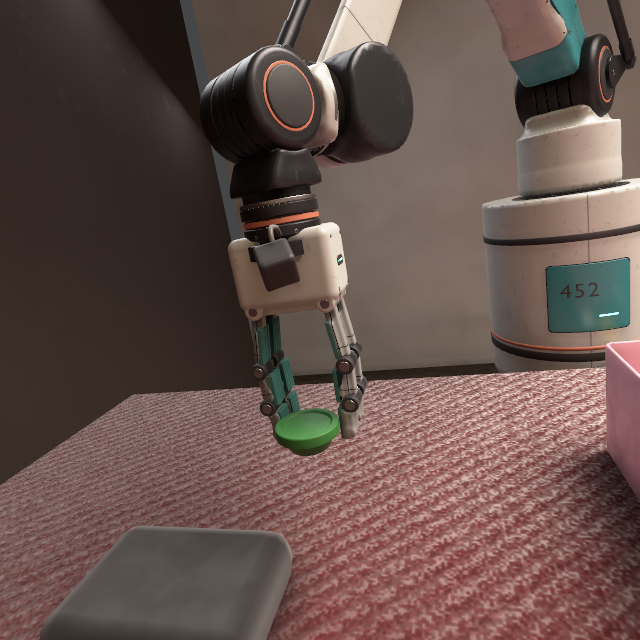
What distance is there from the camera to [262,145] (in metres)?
0.33

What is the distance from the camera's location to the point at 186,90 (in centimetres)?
208.6

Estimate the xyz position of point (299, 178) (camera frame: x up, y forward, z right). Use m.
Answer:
(0.106, 0.338, -0.015)

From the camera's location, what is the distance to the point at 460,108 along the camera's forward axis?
2342 mm

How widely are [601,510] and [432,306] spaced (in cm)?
228.6

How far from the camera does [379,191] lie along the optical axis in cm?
255.7

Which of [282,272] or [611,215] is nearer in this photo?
[282,272]

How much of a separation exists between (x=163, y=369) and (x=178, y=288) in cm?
35.3

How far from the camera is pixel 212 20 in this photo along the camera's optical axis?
252.3cm

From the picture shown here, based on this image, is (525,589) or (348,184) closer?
(525,589)

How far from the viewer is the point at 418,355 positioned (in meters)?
2.77

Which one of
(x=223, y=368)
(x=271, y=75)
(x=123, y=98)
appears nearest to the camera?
(x=271, y=75)

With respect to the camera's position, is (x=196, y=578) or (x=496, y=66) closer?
(x=196, y=578)

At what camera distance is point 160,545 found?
16.19 inches

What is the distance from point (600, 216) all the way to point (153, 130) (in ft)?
5.50

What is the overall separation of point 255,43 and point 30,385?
2.19 metres

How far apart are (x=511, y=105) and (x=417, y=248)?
0.85 m

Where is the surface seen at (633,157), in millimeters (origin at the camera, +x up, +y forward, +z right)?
(800, 2216, 1544)

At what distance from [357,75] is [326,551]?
0.43 metres

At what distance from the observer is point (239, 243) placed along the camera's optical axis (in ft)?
1.17

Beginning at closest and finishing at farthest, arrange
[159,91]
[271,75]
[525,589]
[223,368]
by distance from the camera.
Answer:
[271,75], [525,589], [159,91], [223,368]

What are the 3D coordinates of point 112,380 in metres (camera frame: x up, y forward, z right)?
(-0.197, 1.466, -0.676)

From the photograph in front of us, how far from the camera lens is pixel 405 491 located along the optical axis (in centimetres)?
50.5
